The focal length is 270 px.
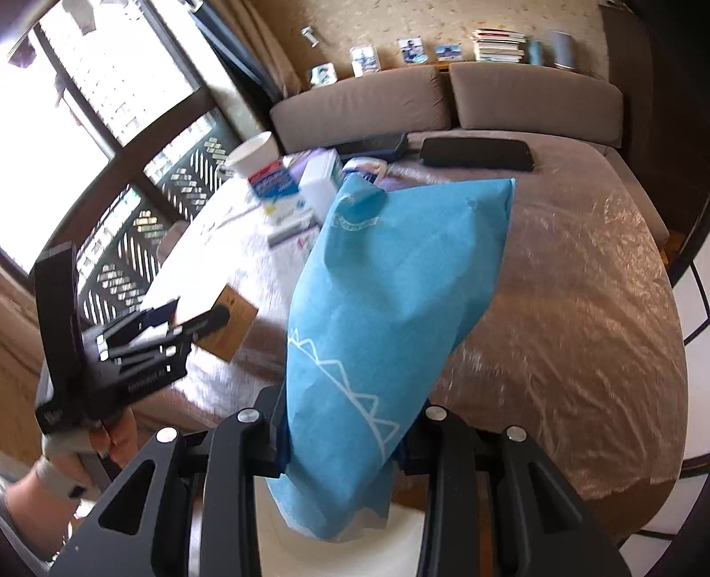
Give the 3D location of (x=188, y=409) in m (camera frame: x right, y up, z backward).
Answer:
(-0.146, -0.104, -0.215)

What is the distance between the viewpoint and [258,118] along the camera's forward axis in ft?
3.99

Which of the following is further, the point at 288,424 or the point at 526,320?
the point at 526,320

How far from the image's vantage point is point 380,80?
93.0 centimetres

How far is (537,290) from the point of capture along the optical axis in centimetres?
16.2

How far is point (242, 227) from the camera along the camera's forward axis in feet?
1.12

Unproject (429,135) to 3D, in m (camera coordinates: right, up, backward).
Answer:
(0.119, 0.223, -0.310)

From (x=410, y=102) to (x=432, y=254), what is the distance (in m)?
1.30

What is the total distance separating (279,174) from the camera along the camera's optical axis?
255 millimetres

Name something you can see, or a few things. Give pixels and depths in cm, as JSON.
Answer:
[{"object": "blue paper bag", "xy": [390, 310], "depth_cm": 6.7}, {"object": "black phone", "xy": [478, 153], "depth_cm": 25.3}]

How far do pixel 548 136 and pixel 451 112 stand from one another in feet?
3.40

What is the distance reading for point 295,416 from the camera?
0.07 meters

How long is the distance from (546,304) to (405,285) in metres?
0.15

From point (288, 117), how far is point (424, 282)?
1.54m

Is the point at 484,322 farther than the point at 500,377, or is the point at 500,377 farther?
the point at 484,322

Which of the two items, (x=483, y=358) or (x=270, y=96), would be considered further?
(x=270, y=96)

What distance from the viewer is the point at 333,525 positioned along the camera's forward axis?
70 millimetres

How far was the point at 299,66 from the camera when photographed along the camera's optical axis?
1.11 meters
